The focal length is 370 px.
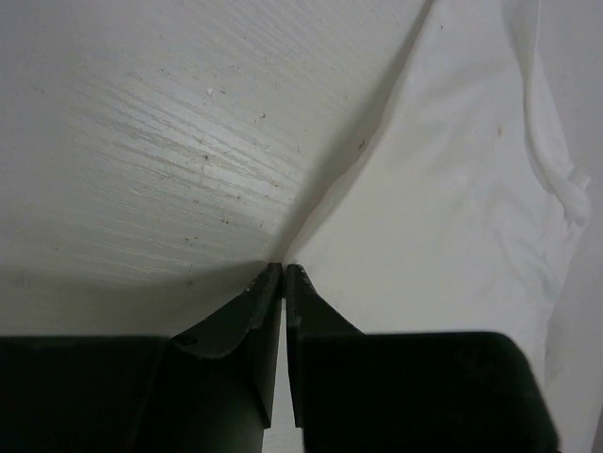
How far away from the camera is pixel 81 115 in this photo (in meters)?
0.106

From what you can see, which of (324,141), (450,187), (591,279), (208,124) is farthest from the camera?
(591,279)

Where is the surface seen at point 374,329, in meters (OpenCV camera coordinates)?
(0.044, 0.054, 0.202)

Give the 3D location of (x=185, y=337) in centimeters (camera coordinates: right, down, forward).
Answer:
(-2.3, 2.2, 7.7)

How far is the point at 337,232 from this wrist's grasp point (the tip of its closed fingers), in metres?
0.038

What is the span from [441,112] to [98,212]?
18.5 centimetres

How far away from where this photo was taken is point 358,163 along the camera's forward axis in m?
0.175

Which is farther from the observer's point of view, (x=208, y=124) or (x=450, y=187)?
(x=450, y=187)

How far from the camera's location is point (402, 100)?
18.8 centimetres

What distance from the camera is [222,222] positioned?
5.40 inches

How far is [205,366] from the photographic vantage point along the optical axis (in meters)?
0.044

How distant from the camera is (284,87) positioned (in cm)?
14.5

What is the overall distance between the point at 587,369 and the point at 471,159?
1.560 feet

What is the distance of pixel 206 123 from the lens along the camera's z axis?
0.128 metres

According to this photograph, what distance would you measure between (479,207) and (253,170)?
0.179 m

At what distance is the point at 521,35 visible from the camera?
0.257 metres

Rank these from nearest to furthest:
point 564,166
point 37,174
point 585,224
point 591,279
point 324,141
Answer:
point 37,174 < point 324,141 < point 564,166 < point 585,224 < point 591,279

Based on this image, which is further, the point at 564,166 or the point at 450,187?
the point at 564,166

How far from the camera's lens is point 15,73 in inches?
3.76

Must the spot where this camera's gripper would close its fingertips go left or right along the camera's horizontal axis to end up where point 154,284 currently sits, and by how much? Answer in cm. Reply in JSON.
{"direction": "left", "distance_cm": 4.3}

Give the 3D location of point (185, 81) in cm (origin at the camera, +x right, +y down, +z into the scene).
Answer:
(-3.7, -5.0, 12.2)

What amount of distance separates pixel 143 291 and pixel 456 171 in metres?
0.191

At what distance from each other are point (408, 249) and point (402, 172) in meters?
0.045

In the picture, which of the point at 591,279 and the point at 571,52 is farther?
the point at 591,279

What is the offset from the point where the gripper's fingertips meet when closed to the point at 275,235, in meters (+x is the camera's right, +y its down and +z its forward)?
(-0.003, -0.015, 0.003)

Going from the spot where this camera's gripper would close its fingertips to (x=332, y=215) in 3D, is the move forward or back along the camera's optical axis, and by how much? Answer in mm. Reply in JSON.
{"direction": "forward", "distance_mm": 20}

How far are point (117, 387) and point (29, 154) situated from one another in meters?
0.096
